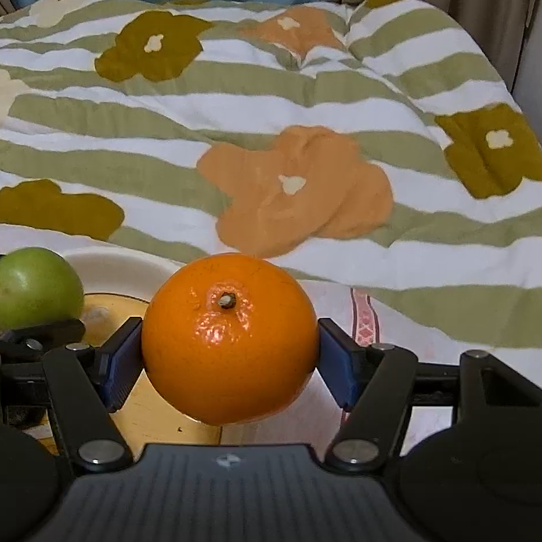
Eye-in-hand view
[request] Determine whether the large orange is narrower than 4.7 inches.
[reply] Yes
[request] How far away from the viewer does the striped flowered quilt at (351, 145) sit?
[reply] 25.2 inches
